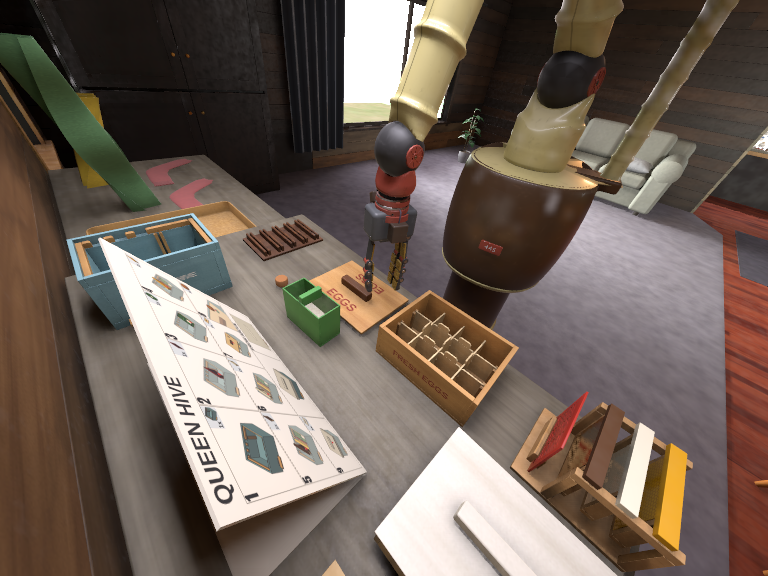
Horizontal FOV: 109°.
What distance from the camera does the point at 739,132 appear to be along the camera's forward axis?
3503mm

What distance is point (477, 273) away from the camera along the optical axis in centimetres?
82.9

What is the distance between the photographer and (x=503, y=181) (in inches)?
26.38

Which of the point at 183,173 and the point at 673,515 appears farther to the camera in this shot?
the point at 183,173

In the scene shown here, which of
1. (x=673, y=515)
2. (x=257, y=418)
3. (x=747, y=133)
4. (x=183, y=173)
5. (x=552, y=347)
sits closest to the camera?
(x=257, y=418)

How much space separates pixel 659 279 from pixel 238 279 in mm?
3404

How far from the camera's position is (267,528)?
0.37 metres

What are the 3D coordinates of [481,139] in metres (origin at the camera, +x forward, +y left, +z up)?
(5.782, -2.058, 3.134)

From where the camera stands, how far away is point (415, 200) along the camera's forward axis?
3240mm

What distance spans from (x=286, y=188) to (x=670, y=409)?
11.699 feet

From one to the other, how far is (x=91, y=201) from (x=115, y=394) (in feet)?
3.54

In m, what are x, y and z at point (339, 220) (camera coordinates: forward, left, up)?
(2.659, 0.432, 0.655)

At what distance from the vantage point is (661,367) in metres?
1.70

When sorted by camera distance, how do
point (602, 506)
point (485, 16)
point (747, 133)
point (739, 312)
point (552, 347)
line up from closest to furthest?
point (602, 506) < point (552, 347) < point (739, 312) < point (747, 133) < point (485, 16)

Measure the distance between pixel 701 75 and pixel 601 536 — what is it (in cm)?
581.6

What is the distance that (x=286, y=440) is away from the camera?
321mm

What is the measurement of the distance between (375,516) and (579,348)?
184.5 cm

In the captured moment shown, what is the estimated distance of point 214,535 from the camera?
0.36 m

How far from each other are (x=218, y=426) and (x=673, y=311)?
10.137ft

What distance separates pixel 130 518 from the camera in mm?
363

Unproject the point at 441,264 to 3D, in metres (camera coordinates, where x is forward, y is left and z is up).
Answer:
(2.285, -0.480, 0.196)

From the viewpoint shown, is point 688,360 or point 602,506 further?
point 688,360

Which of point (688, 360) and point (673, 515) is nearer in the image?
point (673, 515)
